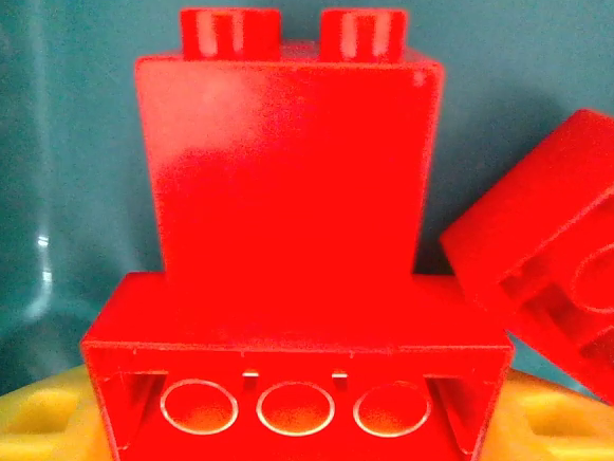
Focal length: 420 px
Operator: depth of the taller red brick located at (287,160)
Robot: Around 5.1 cm.
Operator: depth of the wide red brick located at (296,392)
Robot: Around 6.2 cm.
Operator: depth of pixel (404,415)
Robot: Around 6.4 cm.
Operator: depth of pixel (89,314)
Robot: Around 9.8 cm.
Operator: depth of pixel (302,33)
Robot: Around 6.9 cm.
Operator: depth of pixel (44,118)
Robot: Around 7.5 cm.
